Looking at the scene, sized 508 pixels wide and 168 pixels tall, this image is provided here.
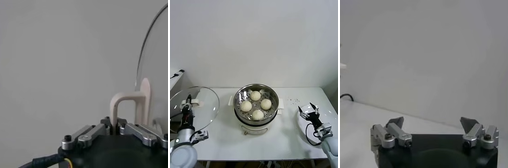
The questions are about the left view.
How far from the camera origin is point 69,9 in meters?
0.55

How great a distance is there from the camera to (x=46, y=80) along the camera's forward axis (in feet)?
2.21

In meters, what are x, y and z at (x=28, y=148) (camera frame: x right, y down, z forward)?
(-0.289, 0.344, 0.838)

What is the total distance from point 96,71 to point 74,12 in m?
0.23

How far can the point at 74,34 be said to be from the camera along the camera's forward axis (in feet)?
1.89

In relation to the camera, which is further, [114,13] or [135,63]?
[135,63]

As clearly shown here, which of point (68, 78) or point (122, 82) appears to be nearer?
point (122, 82)

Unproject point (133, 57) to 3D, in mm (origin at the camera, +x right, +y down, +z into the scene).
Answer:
(191, -100, 552)

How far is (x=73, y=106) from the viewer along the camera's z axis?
68.9 cm

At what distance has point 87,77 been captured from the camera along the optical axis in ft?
2.04

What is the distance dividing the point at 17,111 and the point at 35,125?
0.347 feet

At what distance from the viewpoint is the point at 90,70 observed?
611 millimetres

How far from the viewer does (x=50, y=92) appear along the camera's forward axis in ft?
2.26

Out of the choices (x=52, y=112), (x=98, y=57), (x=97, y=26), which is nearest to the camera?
(x=97, y=26)

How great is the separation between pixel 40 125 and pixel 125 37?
566mm

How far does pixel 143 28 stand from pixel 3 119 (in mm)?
771

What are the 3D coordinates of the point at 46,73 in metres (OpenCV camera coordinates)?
(-0.153, -0.045, 0.660)

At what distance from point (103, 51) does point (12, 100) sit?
0.48 metres

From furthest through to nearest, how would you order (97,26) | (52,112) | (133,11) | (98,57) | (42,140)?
(42,140)
(52,112)
(98,57)
(97,26)
(133,11)

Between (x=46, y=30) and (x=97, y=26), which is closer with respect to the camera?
(x=97, y=26)

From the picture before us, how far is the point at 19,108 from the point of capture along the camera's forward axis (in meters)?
0.76

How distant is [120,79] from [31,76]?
380 mm

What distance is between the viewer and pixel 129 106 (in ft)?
2.05
